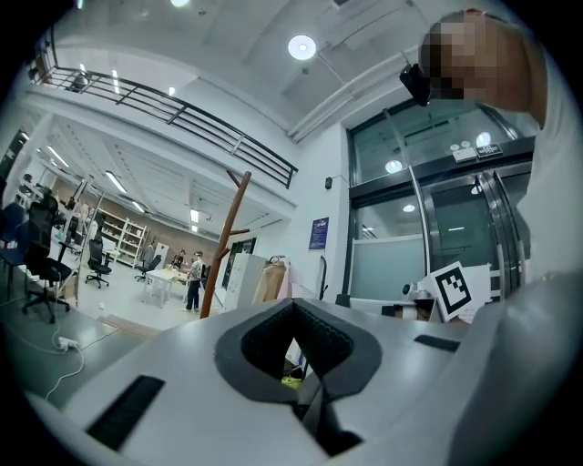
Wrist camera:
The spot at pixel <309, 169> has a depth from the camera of 270.5 centimetres.
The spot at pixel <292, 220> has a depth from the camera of 254.9 centimetres.
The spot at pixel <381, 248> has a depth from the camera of 151.7 centimetres.
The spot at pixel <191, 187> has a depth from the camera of 246.3 centimetres.
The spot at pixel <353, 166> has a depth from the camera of 226.2 centimetres.
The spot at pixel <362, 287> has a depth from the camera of 153.9 centimetres.
